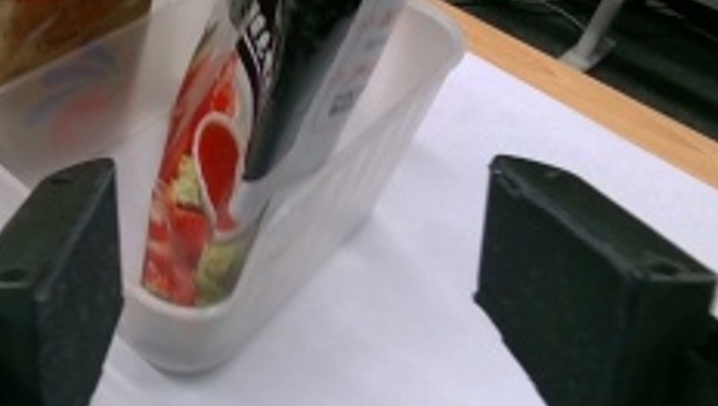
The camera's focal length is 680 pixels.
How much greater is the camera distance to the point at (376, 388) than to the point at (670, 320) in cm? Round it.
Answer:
Estimated 17 cm.
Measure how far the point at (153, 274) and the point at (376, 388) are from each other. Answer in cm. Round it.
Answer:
Approximately 9 cm.
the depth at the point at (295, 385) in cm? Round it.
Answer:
The depth is 24 cm.
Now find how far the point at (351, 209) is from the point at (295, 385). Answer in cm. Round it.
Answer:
Just about 7 cm.
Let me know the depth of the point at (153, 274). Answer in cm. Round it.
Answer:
Maybe 22 cm.
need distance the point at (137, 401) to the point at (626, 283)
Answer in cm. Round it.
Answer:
Straight line: 18 cm.
